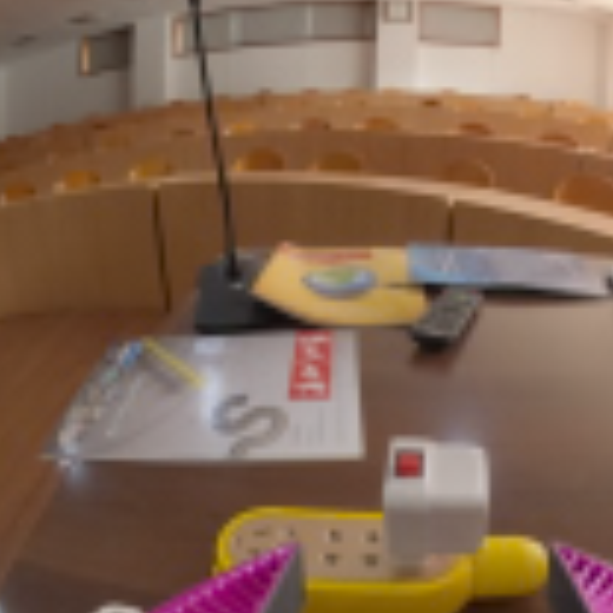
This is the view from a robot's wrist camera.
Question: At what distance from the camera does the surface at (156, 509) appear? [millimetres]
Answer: 340mm or so.

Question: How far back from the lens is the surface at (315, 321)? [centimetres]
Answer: Somewhere near 58.4cm.

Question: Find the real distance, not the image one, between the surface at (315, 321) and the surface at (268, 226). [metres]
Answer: Straight line: 2.066m.

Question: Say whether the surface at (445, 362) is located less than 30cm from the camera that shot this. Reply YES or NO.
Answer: NO.

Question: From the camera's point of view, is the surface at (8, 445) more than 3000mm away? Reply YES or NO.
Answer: NO.

